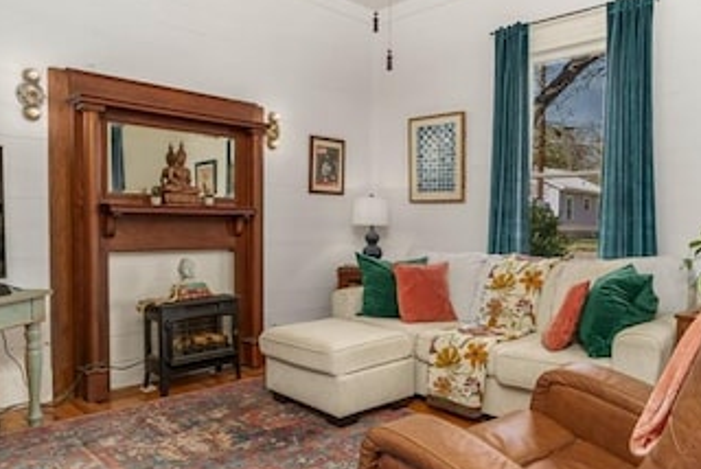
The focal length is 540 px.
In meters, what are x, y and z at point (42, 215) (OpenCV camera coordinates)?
(-1.76, -0.11, 3.30)

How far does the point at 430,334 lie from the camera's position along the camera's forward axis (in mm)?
3148

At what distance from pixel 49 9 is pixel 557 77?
3.30 m

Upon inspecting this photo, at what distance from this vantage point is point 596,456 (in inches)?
60.3

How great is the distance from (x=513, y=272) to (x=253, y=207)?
1975 mm

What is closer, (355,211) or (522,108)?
(522,108)

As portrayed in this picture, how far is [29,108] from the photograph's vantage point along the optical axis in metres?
3.22

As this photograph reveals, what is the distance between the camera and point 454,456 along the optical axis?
109 centimetres

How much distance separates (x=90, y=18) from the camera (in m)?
3.42

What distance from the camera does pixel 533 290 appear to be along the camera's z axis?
3.18 metres

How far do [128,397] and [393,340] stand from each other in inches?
66.3

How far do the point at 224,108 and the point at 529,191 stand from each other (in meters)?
2.28

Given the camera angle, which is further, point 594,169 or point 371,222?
point 371,222

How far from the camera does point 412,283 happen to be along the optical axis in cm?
350

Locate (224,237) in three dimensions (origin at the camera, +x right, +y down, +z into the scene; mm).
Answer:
(-900, 20, 4080)

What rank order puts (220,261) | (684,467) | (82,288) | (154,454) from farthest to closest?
1. (220,261)
2. (82,288)
3. (154,454)
4. (684,467)

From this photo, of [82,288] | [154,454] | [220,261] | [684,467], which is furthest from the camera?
[220,261]

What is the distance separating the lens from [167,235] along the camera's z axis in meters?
3.78

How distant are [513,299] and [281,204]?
204cm

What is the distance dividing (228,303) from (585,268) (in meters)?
2.32

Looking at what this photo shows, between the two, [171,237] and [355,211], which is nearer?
[171,237]

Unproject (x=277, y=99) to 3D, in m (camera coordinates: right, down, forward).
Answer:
(-0.55, -1.07, 4.32)

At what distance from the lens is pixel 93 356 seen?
3342 mm
